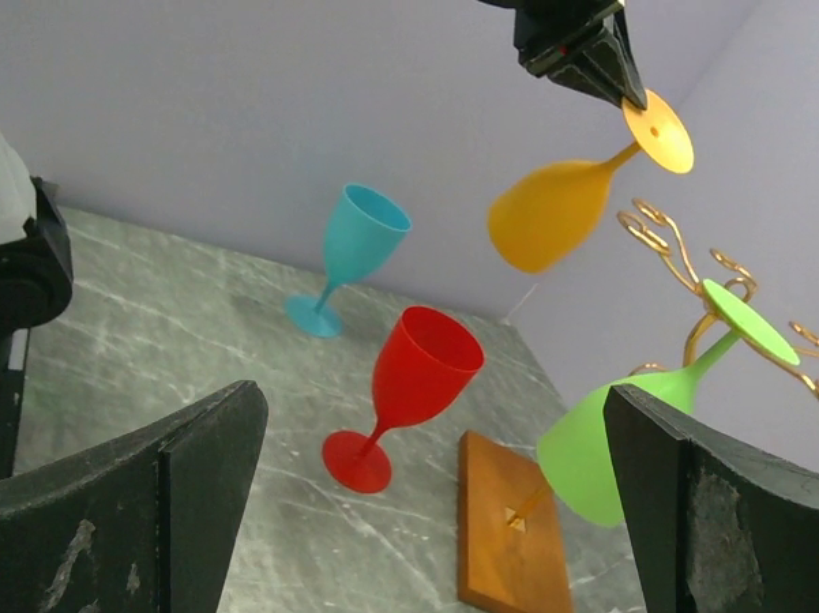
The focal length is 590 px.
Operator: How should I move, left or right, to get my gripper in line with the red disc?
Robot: left
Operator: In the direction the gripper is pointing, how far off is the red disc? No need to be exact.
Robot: 7 inches
